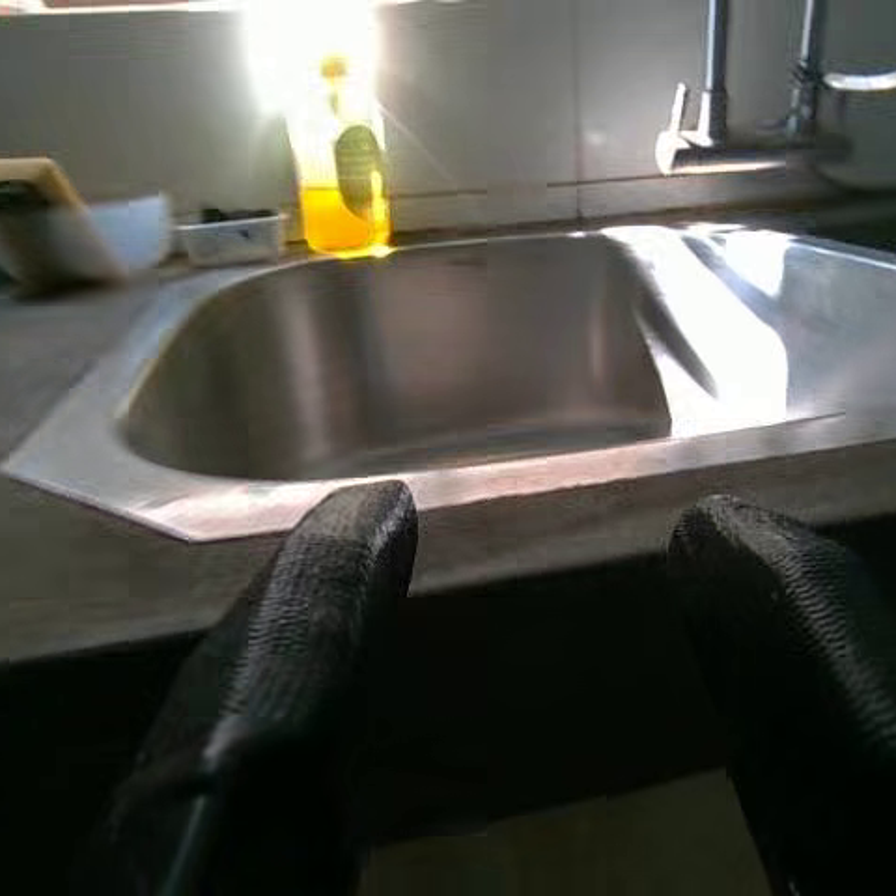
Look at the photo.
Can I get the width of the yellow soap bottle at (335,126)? Approximately 6.7 cm
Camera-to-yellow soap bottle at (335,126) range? Approximately 58.3 cm
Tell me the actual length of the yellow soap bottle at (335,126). Approximately 14.6 cm
